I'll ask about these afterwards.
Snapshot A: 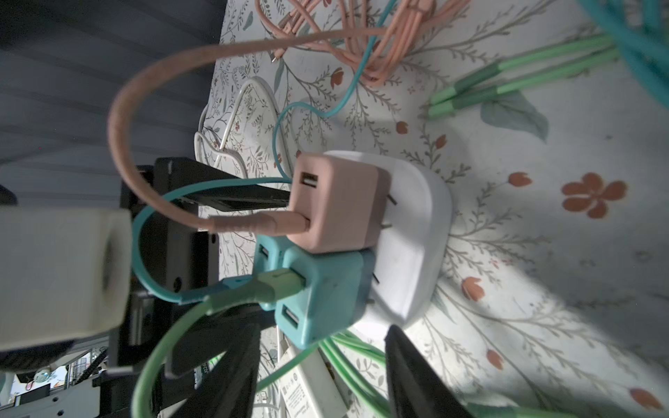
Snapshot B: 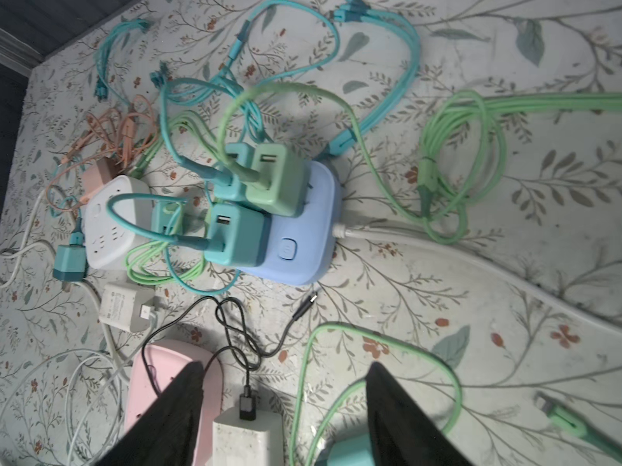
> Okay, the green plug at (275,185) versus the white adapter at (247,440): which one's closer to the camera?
The green plug
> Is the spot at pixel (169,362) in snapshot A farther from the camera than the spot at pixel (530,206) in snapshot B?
No
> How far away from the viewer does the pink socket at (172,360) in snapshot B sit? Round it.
24 cm
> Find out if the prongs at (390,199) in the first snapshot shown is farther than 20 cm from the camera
No
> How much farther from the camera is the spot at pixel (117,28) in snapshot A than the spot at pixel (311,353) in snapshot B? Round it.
14 cm
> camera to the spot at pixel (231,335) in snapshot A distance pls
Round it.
13 cm
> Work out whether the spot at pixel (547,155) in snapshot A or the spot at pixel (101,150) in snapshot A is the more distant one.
The spot at pixel (101,150) in snapshot A
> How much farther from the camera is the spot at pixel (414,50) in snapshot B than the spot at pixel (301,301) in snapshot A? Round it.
11 cm
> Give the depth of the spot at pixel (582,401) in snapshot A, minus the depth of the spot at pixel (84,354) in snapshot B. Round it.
-23 cm
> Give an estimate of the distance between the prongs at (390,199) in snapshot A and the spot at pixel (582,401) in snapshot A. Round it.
11 cm
